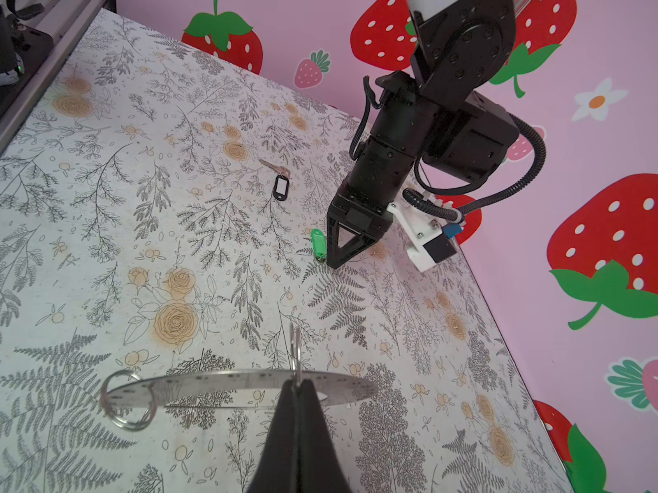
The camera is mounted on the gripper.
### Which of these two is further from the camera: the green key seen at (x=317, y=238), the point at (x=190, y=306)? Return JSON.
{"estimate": "green key seen at (x=317, y=238)"}

